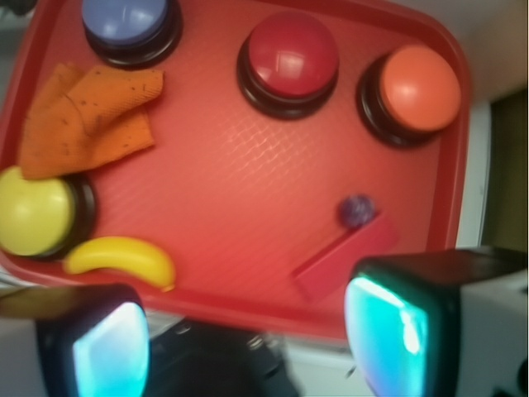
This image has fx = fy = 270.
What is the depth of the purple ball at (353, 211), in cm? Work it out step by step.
Real size ≈ 2.8 cm
Edges: (340, 218), (373, 202)
Size in the image = √((373 - 340)² + (218 - 202)²) = 37 px
Distance from the camera = focal length · real size / size in the image = 270 · 2.8 / 37 = 20.4 cm
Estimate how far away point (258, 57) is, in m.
0.20
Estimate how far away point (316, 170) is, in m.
0.23
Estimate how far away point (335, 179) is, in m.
0.24
